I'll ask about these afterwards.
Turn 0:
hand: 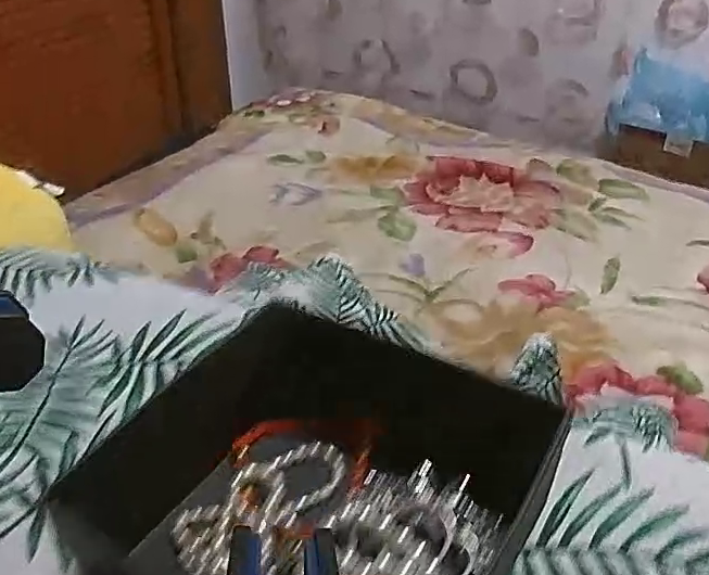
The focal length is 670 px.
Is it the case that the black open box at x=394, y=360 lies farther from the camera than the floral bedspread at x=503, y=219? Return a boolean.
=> False
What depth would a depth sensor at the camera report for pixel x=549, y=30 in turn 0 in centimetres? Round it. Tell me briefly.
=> Close to 183 centimeters.
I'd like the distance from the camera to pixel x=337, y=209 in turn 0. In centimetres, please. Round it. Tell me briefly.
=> Depth: 109 centimeters.
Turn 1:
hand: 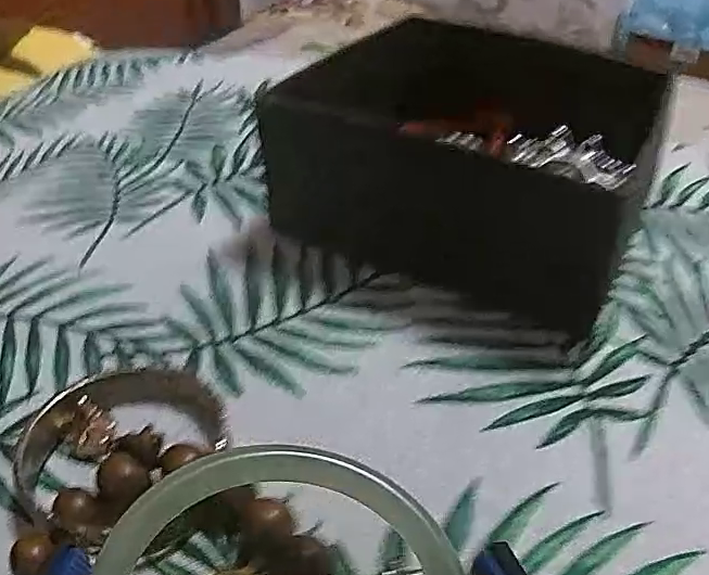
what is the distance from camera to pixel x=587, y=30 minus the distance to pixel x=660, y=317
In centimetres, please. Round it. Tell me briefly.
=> 169 centimeters farther.
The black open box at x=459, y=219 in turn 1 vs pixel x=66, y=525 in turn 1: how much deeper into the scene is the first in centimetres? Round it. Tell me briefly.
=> The black open box at x=459, y=219 in turn 1 sits 6 centimeters further back.
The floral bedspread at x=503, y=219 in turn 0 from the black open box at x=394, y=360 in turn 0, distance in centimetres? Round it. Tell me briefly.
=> It comes to 86 centimeters.
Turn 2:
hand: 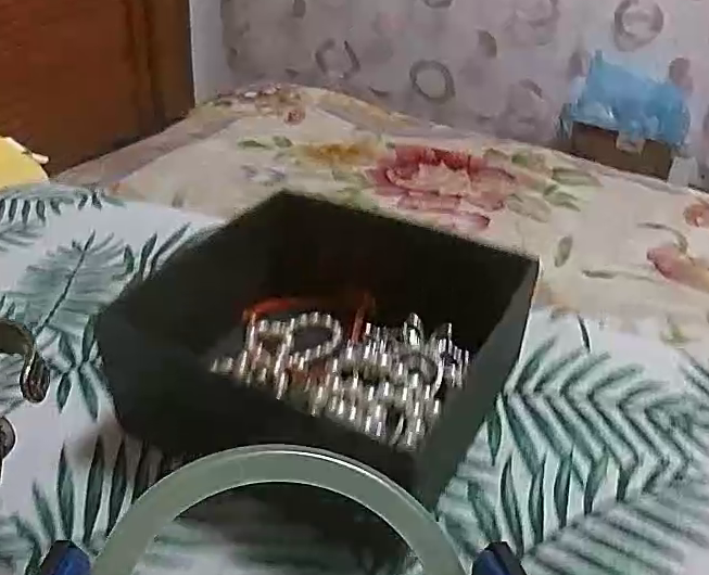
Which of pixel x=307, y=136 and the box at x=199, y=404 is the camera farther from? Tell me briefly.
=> It would be pixel x=307, y=136.
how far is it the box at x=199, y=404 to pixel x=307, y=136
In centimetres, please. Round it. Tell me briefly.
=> I'd say 116 centimeters.
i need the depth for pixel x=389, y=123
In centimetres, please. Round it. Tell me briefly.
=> Roughly 143 centimeters.
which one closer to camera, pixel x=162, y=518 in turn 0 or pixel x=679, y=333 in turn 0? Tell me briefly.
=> The closer one is pixel x=162, y=518 in turn 0.
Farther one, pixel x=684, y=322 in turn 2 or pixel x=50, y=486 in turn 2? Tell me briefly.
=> Pixel x=684, y=322 in turn 2 is the farther one.
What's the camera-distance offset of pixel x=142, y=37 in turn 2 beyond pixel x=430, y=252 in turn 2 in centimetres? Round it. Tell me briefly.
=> That's about 103 centimeters.
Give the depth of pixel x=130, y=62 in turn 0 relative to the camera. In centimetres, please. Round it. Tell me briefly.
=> Looks like 120 centimeters.
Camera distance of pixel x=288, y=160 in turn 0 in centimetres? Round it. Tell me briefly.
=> Depth: 121 centimeters.
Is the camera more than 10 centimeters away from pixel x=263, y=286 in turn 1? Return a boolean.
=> True
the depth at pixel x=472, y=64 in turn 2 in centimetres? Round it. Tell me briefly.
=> Close to 202 centimeters.
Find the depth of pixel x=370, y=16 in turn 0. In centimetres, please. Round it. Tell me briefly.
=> About 203 centimeters from the camera.
